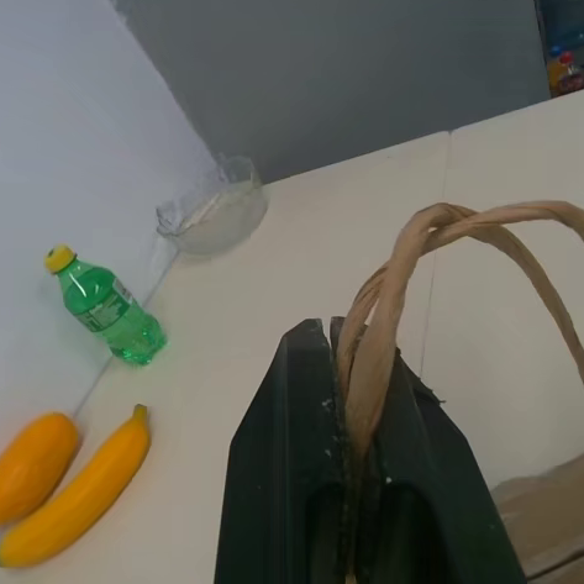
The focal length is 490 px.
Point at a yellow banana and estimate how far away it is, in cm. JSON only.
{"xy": [75, 493], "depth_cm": 41.1}
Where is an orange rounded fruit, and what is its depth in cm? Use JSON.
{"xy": [25, 468], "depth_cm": 44.9}
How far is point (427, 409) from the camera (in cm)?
6.7
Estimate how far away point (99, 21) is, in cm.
68.2
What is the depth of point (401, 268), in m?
0.073
